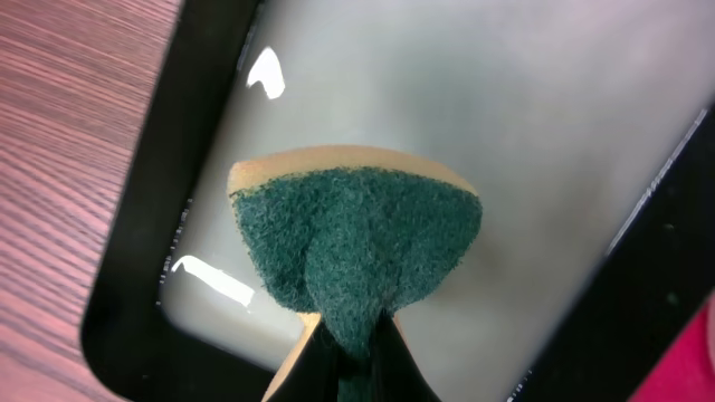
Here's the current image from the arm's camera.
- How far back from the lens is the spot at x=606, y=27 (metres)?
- Estimated at 0.134 m.
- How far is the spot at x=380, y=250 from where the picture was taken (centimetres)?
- I'd estimate 8.0 cm.
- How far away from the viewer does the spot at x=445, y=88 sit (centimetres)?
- That's 14.3 cm.
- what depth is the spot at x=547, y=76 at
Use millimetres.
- Roughly 139 mm.
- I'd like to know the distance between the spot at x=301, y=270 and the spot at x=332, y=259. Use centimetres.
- approx 0.9 cm
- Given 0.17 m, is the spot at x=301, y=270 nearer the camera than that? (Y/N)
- Y
